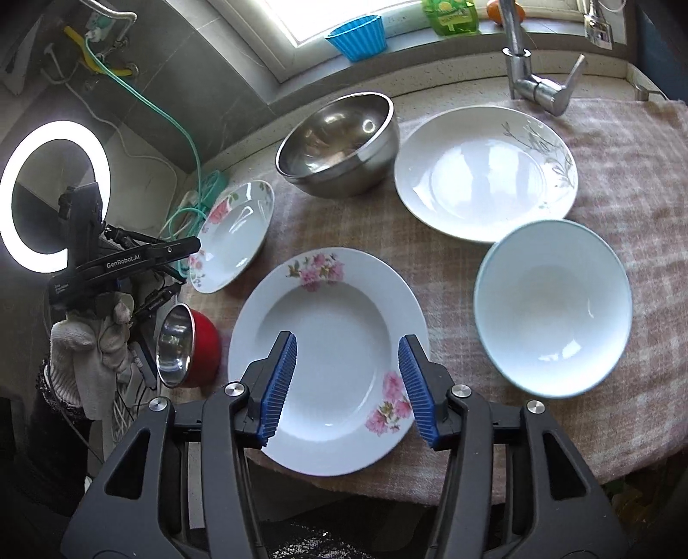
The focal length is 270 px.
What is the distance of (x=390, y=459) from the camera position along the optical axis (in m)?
0.172

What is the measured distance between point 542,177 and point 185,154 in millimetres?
760

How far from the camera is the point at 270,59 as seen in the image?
43.6cm

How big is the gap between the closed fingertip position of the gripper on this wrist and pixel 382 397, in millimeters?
79

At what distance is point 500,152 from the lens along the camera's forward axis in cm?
22.8

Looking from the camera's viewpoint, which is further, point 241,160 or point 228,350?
point 241,160

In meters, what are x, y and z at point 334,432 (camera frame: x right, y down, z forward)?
(-0.009, 0.127, 0.184)

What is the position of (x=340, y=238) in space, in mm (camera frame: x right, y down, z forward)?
(-5, -36, 280)

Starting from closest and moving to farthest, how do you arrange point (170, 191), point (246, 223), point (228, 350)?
point (228, 350), point (246, 223), point (170, 191)

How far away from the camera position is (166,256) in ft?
0.708

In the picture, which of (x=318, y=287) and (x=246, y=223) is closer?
(x=318, y=287)

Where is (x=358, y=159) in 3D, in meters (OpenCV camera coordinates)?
(0.012, -0.100, 0.221)

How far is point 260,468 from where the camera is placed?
0.219 m

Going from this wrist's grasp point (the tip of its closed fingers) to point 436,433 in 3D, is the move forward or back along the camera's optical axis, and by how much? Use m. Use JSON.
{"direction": "back", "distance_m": 0.065}

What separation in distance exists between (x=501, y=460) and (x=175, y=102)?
776 mm

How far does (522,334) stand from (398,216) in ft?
0.526

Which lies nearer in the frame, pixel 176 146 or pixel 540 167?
pixel 540 167

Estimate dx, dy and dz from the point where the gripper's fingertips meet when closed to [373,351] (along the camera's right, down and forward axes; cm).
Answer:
(2.2, 2.7, 7.8)

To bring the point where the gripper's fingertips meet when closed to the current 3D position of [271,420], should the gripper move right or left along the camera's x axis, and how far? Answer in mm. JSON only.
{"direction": "left", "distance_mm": 25}

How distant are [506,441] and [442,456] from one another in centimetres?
12.6

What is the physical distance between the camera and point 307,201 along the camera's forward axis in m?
0.333

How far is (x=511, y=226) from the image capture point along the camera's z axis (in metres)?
0.191

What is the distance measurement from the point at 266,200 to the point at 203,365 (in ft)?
0.748

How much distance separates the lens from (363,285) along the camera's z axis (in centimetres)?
22.0

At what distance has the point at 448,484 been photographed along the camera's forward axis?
0.044 meters

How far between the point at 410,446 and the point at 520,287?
145mm

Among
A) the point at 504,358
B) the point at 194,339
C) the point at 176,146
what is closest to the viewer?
the point at 504,358
